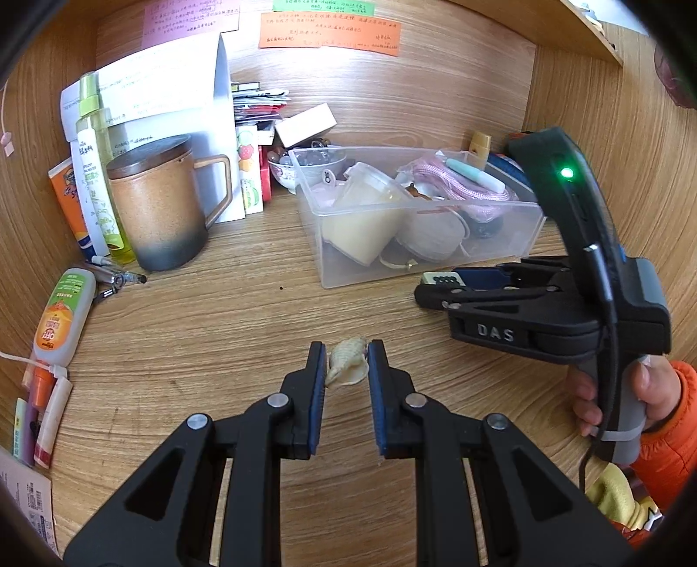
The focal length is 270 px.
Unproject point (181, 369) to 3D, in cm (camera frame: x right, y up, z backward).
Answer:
(-11.0, -5.7, -14.4)

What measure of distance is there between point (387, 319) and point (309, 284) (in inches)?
2.69

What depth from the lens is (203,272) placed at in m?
0.214

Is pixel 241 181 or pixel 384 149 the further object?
pixel 384 149

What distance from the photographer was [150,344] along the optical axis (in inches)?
6.04

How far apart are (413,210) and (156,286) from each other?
0.225 meters

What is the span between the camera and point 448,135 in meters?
0.400

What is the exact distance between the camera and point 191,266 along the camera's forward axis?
8.62 inches

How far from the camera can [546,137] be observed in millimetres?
71

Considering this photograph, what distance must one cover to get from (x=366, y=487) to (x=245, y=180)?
294 millimetres

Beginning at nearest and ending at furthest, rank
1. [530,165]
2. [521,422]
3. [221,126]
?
[530,165]
[521,422]
[221,126]

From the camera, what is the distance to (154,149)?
157mm

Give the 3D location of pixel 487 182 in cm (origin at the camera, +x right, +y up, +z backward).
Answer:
(13.6, 9.8, -22.4)

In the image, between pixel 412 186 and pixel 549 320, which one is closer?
pixel 549 320

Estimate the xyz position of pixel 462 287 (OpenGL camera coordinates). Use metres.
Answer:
(0.080, -0.004, -0.175)

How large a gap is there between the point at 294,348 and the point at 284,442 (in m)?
0.105

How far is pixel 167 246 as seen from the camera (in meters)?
0.193

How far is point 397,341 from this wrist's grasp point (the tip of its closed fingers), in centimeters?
5.8

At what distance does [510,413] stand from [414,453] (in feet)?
0.383

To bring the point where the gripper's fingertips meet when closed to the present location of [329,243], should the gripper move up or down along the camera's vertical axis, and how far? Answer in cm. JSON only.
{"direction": "up", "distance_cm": 6.1}

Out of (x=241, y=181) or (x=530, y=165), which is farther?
(x=241, y=181)

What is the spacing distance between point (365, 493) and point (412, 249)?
0.173 m

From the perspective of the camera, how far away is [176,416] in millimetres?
120

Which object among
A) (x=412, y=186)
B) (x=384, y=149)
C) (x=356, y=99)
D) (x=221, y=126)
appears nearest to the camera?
(x=221, y=126)

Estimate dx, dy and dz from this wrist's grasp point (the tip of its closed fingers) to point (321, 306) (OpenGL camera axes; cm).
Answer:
(-2.0, 1.7, -6.6)

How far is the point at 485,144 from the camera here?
0.373 meters

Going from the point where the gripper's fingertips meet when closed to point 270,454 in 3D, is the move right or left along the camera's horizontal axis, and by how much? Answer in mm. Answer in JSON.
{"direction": "left", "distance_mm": 19}
